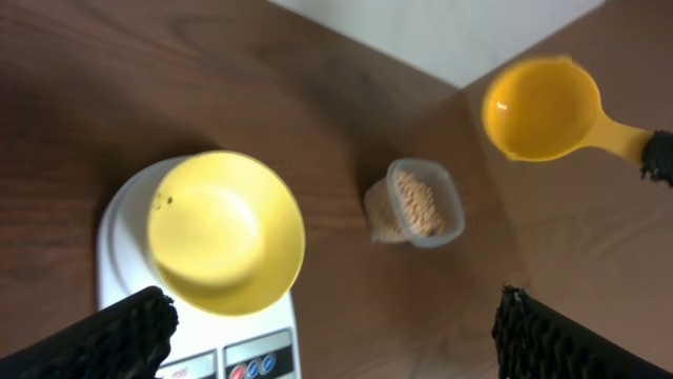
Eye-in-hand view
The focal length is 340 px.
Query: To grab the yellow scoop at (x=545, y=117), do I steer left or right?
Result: right
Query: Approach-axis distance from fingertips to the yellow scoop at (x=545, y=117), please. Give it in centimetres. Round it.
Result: about 16 cm
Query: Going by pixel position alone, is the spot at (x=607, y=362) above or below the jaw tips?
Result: below
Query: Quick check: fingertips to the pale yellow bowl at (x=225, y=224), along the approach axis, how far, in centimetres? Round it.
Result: about 17 cm
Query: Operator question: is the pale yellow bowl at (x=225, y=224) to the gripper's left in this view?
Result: yes
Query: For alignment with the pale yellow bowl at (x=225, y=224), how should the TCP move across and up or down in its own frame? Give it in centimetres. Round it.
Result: left: 9 cm and down: 8 cm
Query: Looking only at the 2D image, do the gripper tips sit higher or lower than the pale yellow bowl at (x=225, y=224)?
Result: lower
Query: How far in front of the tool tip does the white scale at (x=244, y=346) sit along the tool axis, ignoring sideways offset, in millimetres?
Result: about 125 mm
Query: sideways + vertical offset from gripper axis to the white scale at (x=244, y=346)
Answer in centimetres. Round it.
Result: left: 8 cm and down: 17 cm
